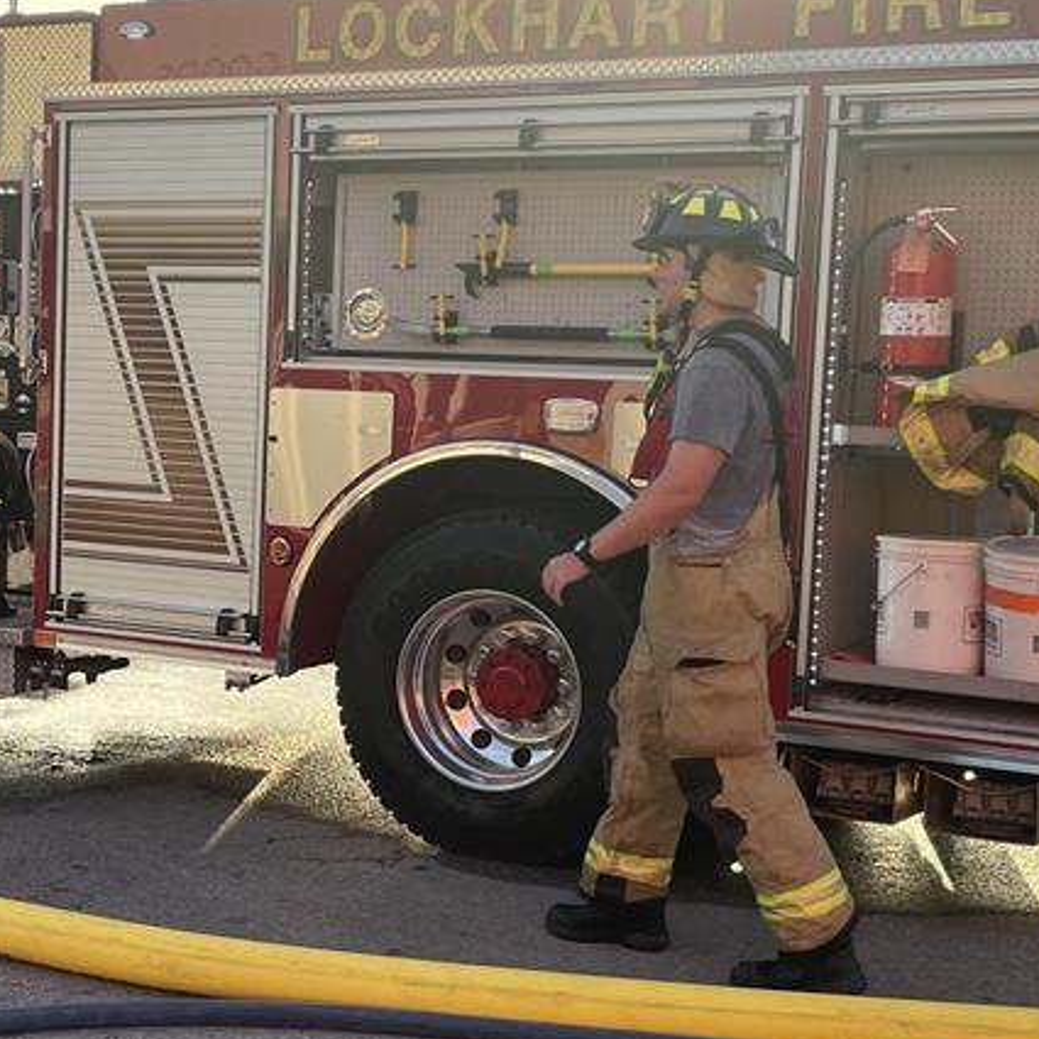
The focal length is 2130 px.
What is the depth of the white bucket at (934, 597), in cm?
547.3
